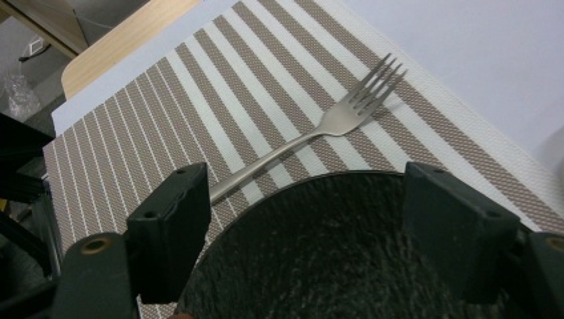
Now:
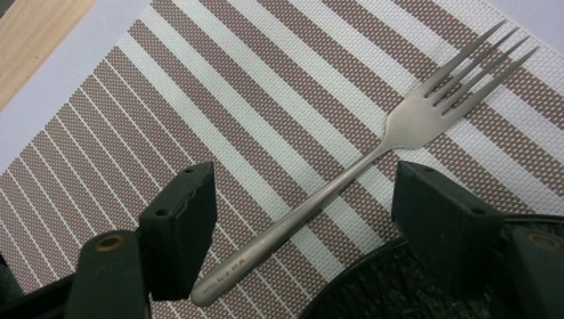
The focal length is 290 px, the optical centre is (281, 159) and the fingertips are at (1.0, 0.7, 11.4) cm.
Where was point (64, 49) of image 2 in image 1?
[132, 56]
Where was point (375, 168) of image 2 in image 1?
[309, 146]
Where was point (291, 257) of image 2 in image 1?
[239, 201]
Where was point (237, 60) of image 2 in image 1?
[238, 73]
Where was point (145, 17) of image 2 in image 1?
[188, 42]
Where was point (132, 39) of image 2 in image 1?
[176, 53]
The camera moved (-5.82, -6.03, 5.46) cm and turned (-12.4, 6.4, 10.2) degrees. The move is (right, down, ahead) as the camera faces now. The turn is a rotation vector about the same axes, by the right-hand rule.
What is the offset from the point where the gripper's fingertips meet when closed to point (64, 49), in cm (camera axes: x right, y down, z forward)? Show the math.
Match in image 1: (132, 56)
Lens distortion: small
Corrected for the turn = (132, 56) rotated by (12.4, -6.4, -10.2) degrees = (44, 5)
Disparity in y = 5 − 49 = -44 px
Pixels from centre = 5 − 159 = -154 px
Depth = (focal length × move down − pixels from centre × move ahead) ÷ disparity = (290 × (-6.03) − (-154) × 5.46) ÷ (-44) = (-1748.7 − (-840.84)) ÷ (-44) = -907.86 ÷ (-44) = 20.6 cm
Right of the camera ≈ -15.6 cm
Down from the camera ≈ -8.0 cm
Offset = (right, down, depth) − fingertips = (-15.6, -8.0, 20.6) − (1.0, 0.7, 11.4) = (-16.6, -8.7, 9.2) cm
Is that point where the fingertips would close? no
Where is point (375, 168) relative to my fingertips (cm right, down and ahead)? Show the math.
Match in image 1: (309, 146)
Lens distortion: small
Corrected for the turn = (309, 146) rotated by (12.4, -6.4, -10.2) degrees = (268, 80)
Disparity in x = 268 − 375 = -107 px
Pixels from centre = 268 − 281 = -13 px
Depth = (focal length × move right − pixels from centre × move ahead) ÷ disparity = (290 × (-5.82) − (-13) × 5.46) ÷ (-107) = (-1687.8 − (-70.98)) ÷ (-107) = -1616.82 ÷ (-107) = 15.1 cm
Right of the camera = (x − centre x) × depth ÷ focal length = (375 − 281) × 15.1 ÷ 290 = 4.9 cm
Down from the camera = (y − centre y) × depth ÷ focal length = (168 − 159) × 15.1 ÷ 290 = 0.5 cm
Offset = (right, down, depth) − fingertips = (4.9, 0.5, 15.1) − (1.0, 0.7, 11.4) = (3.9, -0.2, 3.7) cm
Is that point where the fingertips would close? no
